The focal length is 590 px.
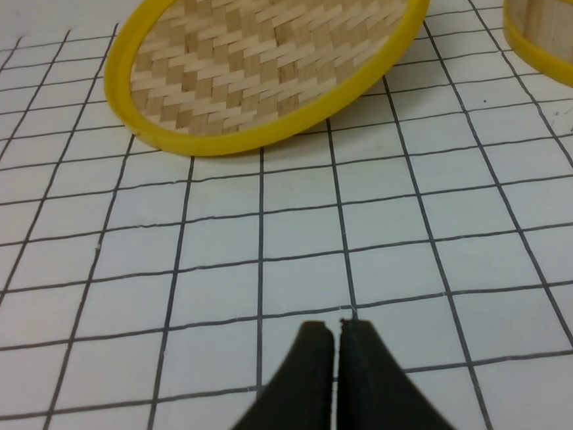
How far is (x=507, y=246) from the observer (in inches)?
11.72

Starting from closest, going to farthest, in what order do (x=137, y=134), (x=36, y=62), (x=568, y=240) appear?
(x=568, y=240)
(x=137, y=134)
(x=36, y=62)

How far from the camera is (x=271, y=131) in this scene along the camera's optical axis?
14.39 inches

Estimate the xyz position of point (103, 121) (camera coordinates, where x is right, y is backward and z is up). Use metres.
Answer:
(-0.131, -0.437, 0.067)

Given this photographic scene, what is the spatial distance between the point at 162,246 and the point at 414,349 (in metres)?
0.149

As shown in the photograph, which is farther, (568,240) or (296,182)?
(296,182)

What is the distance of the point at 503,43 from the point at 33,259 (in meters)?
0.363

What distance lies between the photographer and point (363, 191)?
13.54 inches

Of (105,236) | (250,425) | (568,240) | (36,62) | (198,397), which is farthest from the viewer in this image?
(36,62)

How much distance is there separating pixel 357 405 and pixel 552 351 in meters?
0.198

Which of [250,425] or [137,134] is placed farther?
[137,134]

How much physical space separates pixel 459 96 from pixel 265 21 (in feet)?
0.525

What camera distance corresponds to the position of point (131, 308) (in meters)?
0.300

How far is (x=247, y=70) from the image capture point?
43.8 centimetres

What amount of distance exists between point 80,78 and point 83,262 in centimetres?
21.7

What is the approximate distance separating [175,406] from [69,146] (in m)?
0.229

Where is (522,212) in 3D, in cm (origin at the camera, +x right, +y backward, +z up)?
(12.8, -31.5, 0.2)

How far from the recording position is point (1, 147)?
0.424m

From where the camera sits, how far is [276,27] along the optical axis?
1.485 ft

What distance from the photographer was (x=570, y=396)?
0.234m

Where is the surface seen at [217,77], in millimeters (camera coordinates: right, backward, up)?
(-50, -439, 101)

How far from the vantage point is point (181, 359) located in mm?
272
